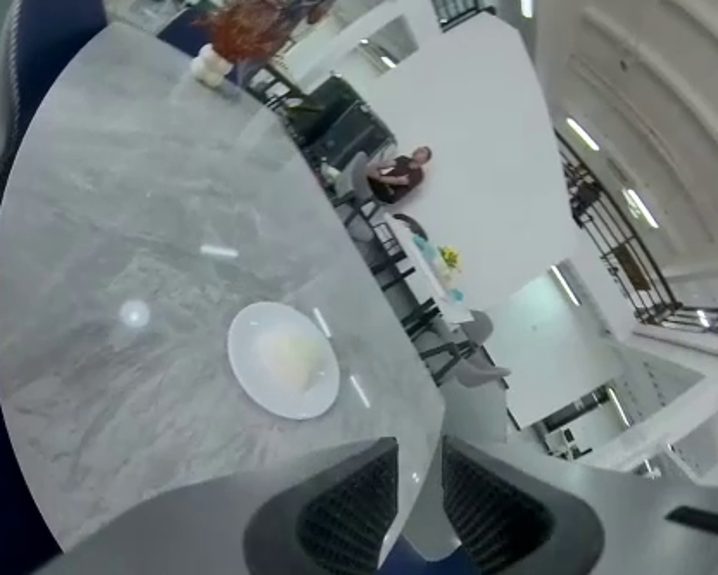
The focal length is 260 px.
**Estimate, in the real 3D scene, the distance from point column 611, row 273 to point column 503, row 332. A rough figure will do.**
about 232 cm

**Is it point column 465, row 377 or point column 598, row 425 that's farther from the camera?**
point column 598, row 425

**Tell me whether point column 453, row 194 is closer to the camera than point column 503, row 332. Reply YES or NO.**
YES

